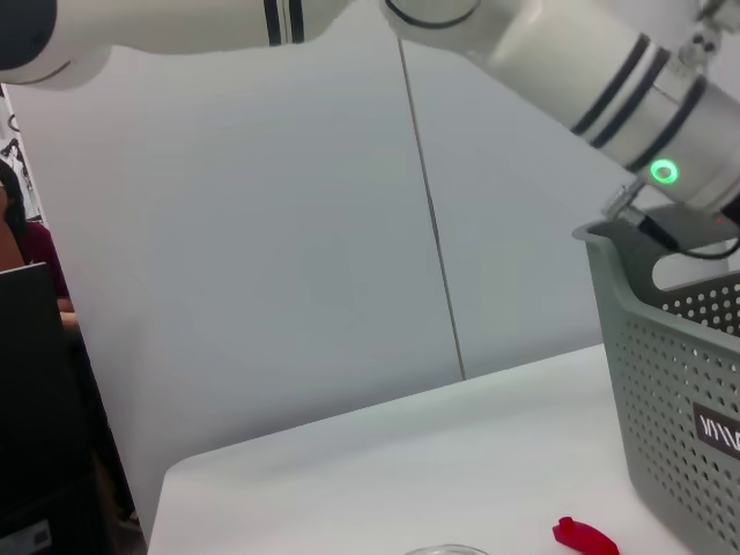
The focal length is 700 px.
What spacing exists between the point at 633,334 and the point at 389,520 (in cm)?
23.8

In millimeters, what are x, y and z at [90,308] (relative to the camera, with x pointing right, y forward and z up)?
(-304, 751, -29)

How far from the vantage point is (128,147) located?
2.406 feet

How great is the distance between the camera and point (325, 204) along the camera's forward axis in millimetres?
781

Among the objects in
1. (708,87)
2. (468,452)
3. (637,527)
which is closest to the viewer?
(708,87)

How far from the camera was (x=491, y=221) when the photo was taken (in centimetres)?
81.9

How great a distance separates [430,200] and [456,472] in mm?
330

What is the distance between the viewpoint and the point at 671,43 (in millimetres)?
808

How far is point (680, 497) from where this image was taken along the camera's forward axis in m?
0.42

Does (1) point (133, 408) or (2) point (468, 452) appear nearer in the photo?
(2) point (468, 452)

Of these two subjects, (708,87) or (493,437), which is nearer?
(708,87)

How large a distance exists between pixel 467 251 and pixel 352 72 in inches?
9.47

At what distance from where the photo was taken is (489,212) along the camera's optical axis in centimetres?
81.6

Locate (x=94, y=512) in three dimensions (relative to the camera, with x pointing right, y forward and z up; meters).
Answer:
(-0.297, 0.745, -0.244)

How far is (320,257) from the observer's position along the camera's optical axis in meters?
0.79

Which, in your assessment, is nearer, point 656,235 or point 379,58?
point 656,235

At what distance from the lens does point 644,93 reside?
1.247ft

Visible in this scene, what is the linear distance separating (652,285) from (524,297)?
0.32 metres

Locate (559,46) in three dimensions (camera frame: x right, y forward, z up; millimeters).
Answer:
(98, 381, 126)

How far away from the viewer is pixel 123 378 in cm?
76.8

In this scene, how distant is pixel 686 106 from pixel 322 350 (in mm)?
515

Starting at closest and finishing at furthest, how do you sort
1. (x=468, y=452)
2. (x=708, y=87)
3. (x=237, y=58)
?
(x=708, y=87) → (x=468, y=452) → (x=237, y=58)

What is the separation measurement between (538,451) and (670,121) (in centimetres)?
31.6
